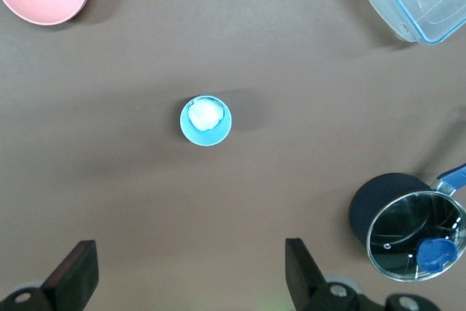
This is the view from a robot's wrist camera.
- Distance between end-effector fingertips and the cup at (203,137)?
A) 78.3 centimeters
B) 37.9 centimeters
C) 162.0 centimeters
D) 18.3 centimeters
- B
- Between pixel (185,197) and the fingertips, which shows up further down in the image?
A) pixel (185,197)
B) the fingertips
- B
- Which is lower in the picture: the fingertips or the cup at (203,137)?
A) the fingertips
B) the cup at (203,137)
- A
